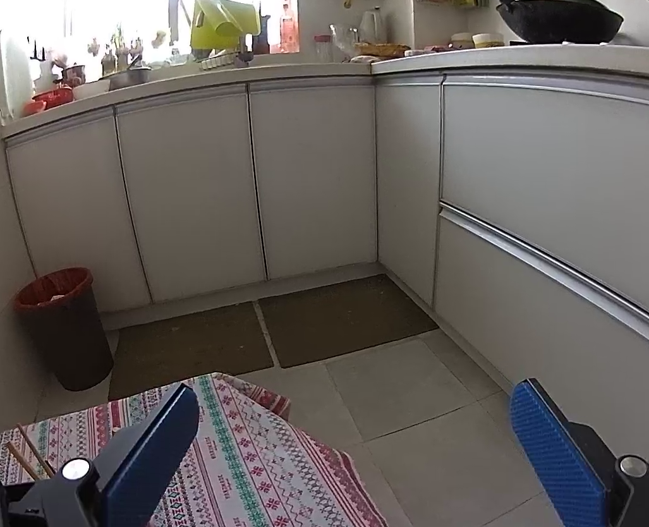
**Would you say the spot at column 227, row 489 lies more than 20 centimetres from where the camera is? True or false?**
True

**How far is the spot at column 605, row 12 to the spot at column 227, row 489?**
116.2 centimetres

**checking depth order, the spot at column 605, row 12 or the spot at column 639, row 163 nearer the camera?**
The spot at column 639, row 163

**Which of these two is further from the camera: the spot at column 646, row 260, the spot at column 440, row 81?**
The spot at column 440, row 81

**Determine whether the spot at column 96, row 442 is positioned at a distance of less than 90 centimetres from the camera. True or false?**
True

